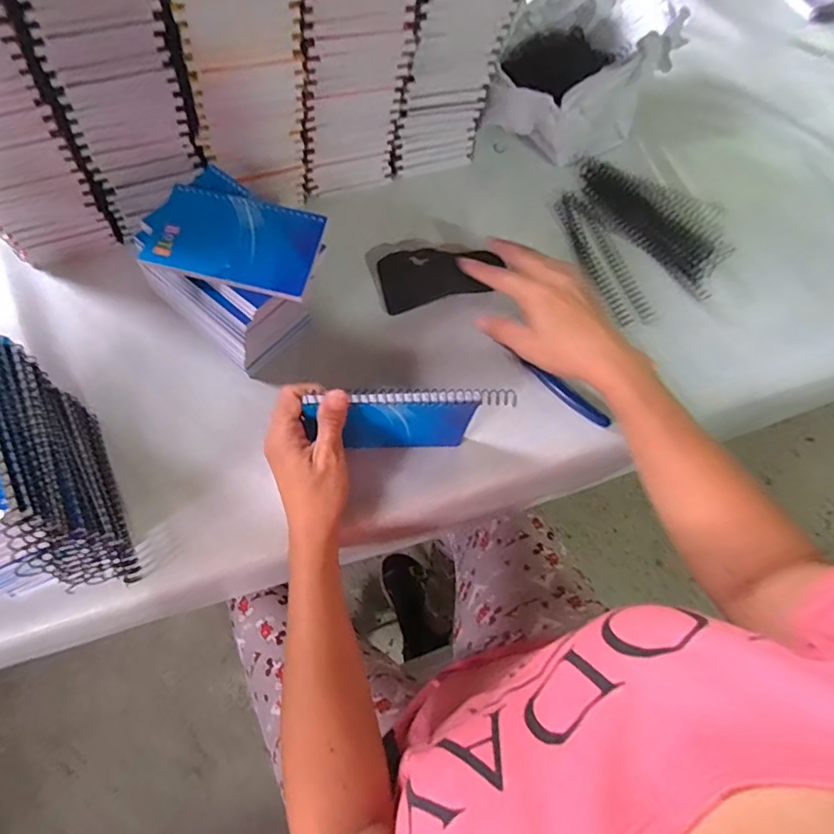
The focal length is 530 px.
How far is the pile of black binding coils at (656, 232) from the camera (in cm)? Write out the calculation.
Opposite edges: (584, 160), (717, 265)
Physical size ≈ 17.7 cm
Apparent size = √((717 - 584)² + (265 - 160)²) = 169 px
Depth = focal length × physical size / apparent size = 530 × 17.7 / 169 = 55.5 cm
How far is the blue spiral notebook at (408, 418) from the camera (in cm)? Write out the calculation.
Opposite edges: (301, 410), (515, 406)
Physical size ≈ 16.8 cm
Apparent size = √((515 - 301)² + (410 - 406)²) = 214 px
Depth = focal length × physical size / apparent size = 530 × 16.8 / 214 = 41.6 cm
